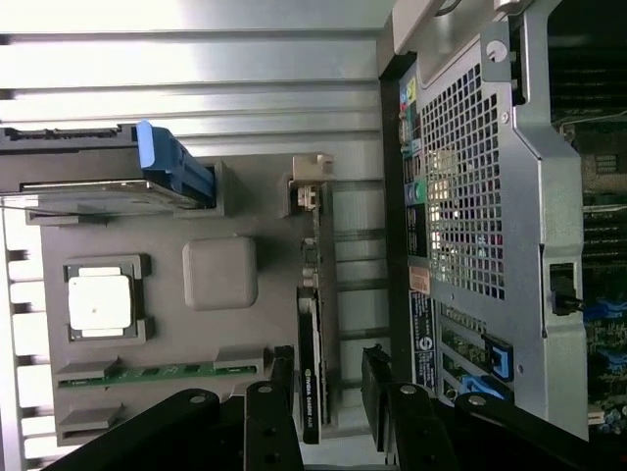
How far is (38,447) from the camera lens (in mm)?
294

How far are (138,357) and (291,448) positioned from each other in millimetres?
252

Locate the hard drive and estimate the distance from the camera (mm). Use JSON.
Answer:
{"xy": [88, 186], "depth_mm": 145}

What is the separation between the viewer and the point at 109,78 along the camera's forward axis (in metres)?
0.292

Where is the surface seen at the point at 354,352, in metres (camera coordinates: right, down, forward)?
(0.034, 0.091, 0.312)

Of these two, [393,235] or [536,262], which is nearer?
[536,262]

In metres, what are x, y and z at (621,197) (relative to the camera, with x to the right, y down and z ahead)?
(0.247, -0.034, 0.304)

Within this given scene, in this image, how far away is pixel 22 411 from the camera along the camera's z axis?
0.293 meters

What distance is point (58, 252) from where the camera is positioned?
28.2cm

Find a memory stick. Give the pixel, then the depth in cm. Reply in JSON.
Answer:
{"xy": [162, 373], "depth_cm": 27.5}

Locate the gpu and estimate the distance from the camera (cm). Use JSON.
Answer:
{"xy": [309, 388], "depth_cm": 22.7}

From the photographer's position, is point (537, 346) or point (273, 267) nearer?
point (537, 346)

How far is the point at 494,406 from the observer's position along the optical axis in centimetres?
9.5

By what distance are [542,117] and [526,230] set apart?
4.8 cm

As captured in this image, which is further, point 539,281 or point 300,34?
point 300,34

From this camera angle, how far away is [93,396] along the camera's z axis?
28.1cm

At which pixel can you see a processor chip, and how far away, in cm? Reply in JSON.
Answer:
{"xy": [98, 302], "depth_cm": 27.0}

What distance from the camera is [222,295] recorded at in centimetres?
15.6

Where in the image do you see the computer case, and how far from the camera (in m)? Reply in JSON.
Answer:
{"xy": [470, 196], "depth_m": 0.196}

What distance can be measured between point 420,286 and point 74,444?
0.266 m

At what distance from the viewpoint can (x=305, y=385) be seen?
0.228 metres

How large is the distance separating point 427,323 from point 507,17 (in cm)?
21.0
